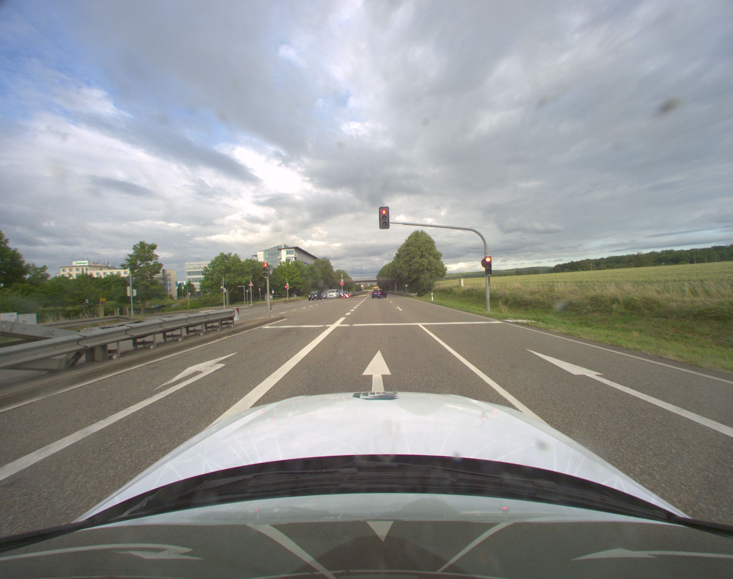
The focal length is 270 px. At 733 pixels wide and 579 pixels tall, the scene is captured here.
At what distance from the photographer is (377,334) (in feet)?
30.2

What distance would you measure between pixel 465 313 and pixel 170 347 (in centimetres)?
1398

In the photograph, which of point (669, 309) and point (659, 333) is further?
point (669, 309)

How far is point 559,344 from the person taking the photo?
23.2 feet

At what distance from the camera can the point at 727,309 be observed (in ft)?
26.6

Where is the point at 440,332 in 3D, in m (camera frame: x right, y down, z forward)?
(2.37, 1.50, 9.39)

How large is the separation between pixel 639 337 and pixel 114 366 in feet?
42.5

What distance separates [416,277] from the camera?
54371mm

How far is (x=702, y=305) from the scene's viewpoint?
8.88m

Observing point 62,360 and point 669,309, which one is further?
point 669,309

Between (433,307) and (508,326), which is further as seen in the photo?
(433,307)

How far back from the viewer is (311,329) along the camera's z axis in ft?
36.7

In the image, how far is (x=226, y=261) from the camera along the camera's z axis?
2269 inches

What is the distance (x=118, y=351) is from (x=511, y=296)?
21.1m

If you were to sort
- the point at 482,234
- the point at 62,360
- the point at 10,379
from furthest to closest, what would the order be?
the point at 482,234, the point at 10,379, the point at 62,360

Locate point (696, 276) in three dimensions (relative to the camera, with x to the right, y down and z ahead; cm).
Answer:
(1874, -63, 1580)

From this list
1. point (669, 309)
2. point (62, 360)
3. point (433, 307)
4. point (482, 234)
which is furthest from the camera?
point (433, 307)

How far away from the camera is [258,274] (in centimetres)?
6311

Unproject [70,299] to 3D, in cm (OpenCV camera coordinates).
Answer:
(-5223, 201, 4756)

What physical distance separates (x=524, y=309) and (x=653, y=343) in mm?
11005

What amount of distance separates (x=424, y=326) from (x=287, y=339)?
202 inches

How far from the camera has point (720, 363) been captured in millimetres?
4989

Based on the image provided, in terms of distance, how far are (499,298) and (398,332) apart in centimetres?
1635
